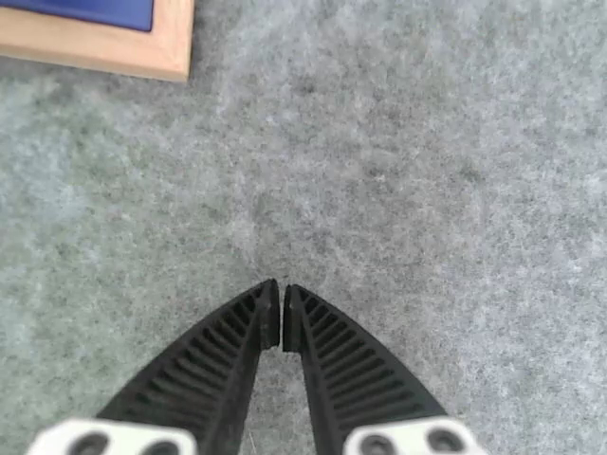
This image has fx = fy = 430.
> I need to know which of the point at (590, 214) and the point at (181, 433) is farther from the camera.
The point at (590, 214) is deeper.
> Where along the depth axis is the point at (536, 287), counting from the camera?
160 mm, roughly.
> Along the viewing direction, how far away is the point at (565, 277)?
163 mm, roughly.
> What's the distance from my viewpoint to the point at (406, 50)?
It's 146 mm away.
